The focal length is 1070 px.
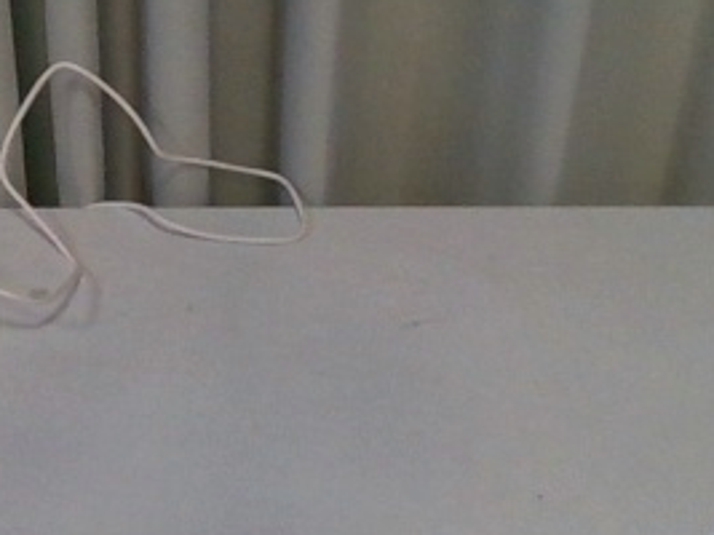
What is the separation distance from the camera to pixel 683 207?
0.632 meters

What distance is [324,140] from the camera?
1.983 feet

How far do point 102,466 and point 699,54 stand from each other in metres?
0.425

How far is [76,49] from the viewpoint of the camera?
551 millimetres

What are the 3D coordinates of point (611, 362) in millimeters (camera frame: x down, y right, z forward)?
(42, 108, 489)

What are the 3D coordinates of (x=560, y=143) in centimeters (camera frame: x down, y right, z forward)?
(-7.0, 11.2, 63.7)

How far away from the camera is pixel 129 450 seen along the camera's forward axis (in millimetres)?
405

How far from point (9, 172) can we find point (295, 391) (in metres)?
0.230

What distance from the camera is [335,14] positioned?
57.3cm

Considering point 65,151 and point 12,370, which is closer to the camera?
point 12,370

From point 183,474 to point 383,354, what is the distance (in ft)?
0.390

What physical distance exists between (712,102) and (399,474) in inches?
14.05

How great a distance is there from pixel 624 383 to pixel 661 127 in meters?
0.235

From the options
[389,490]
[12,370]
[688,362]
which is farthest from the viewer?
[688,362]

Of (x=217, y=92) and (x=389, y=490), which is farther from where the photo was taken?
(x=217, y=92)

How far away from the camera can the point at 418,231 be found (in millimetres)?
583

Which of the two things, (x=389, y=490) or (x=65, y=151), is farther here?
(x=65, y=151)

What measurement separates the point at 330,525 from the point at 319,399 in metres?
0.074

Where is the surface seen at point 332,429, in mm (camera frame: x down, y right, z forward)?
(65, -10, 429)

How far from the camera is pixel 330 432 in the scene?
427 millimetres

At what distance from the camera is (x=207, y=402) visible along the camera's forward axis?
1.433 feet

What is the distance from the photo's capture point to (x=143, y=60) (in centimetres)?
57.7

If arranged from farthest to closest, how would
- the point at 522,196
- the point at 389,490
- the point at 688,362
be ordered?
the point at 522,196 > the point at 688,362 > the point at 389,490
